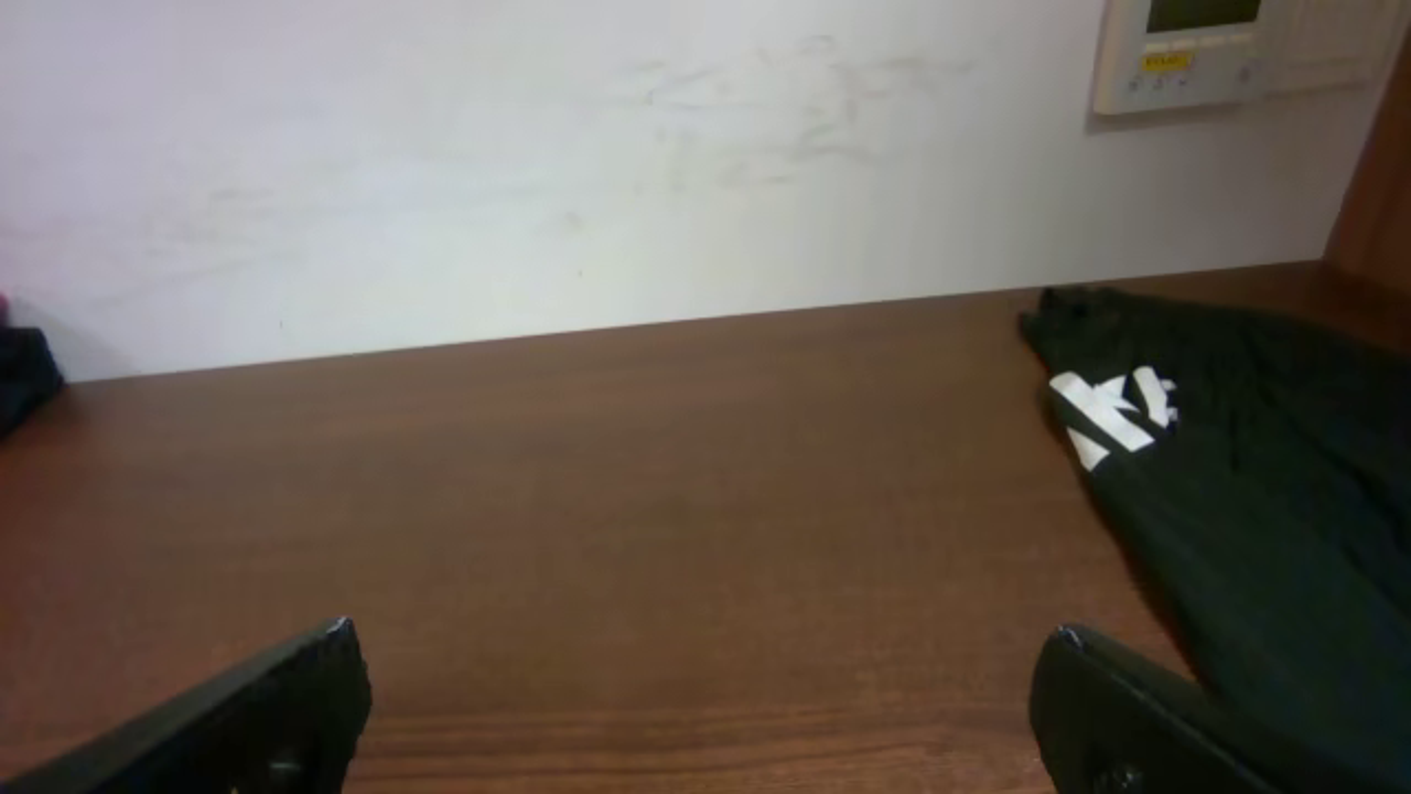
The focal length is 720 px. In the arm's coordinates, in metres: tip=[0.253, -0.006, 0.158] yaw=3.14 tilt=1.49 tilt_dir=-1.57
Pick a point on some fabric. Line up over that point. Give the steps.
Fabric: at (1251, 506)
Going straight down, the gripper lands: below the picture
Error right in the picture ≈ 0.260 m
Error up in the picture ≈ 0.216 m
Picture right, in the arm's axes = (cos(yaw), sin(yaw)) = (cos(3.14), sin(3.14)) = (-1.000, 0.002)
Picture up, in the arm's axes = (-sin(yaw), cos(yaw)) = (-0.002, -1.000)
Move = error right · picture right + error up · picture up = 0.260 · (-1.000, 0.002) + 0.216 · (-0.002, -1.000) = (-0.260, -0.215) m
Target = tip + move = (0.253, -0.006) + (-0.260, -0.215) = (-0.007, -0.221) m
Distance to move = √((-0.260)² + (-0.215)²) = 0.337 m
Lined up before the move (within 0.02 m)? 0.337 ≥ 0.02, so no
